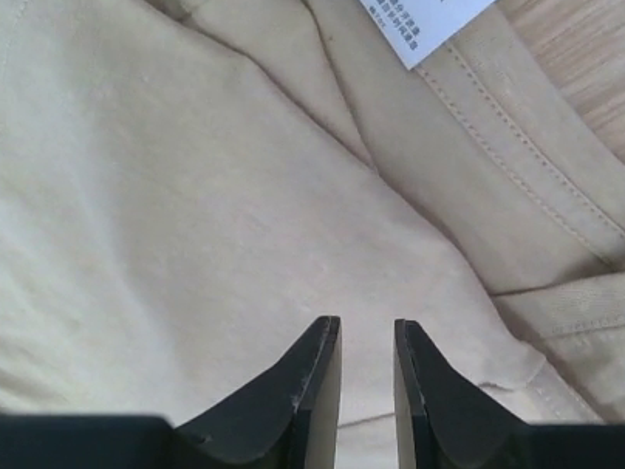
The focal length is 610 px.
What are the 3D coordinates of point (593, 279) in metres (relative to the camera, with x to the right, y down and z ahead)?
(0.082, 0.013, 0.170)

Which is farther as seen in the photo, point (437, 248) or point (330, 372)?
point (437, 248)

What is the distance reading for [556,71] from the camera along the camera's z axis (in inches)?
5.90

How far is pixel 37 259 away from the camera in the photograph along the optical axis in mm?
208

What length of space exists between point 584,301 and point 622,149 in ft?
0.153

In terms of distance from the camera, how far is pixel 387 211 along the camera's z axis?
177mm

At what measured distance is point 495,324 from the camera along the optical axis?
0.179 m

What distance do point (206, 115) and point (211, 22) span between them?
2.5 cm

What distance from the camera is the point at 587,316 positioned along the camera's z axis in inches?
6.88

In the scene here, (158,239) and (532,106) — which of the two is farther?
(158,239)

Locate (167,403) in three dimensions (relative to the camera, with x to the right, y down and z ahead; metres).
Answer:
(-0.054, 0.063, 0.231)

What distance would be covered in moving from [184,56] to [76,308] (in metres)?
0.099

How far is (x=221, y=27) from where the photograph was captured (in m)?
0.165

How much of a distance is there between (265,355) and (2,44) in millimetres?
121

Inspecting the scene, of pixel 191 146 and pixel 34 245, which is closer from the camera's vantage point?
pixel 191 146

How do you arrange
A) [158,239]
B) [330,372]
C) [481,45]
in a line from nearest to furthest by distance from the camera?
[330,372], [481,45], [158,239]

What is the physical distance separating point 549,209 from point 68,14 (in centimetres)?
13.8

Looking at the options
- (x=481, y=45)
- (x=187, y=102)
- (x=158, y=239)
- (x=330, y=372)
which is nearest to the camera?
(x=330, y=372)

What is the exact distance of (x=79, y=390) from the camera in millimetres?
246

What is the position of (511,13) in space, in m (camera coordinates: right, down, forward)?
(0.049, -0.055, 0.147)

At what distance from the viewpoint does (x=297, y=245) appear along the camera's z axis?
0.190 meters

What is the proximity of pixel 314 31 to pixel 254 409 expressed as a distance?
10.7cm

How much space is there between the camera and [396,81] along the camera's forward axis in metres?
0.160
